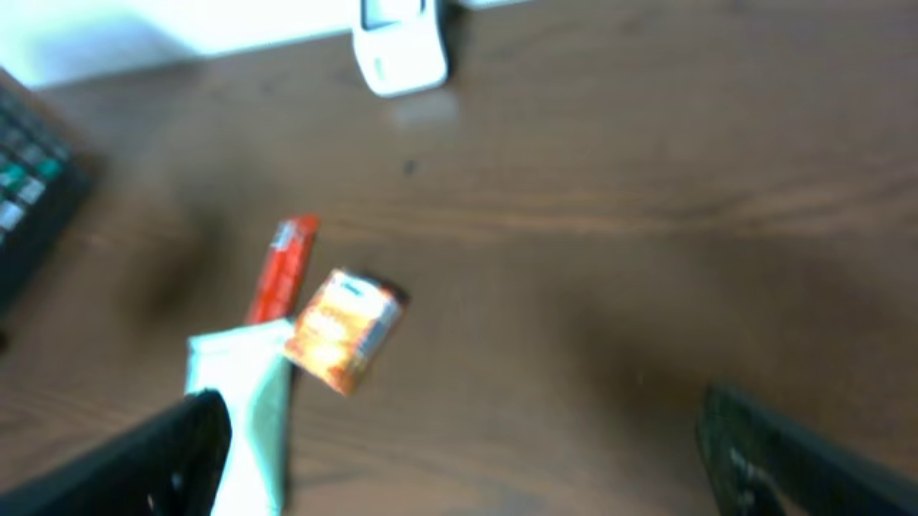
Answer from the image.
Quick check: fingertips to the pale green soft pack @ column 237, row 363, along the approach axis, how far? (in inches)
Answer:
8.1 in.
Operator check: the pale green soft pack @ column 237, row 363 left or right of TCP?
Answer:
Left.
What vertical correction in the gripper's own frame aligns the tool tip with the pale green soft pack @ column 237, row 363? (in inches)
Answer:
Down by 5.6 in.
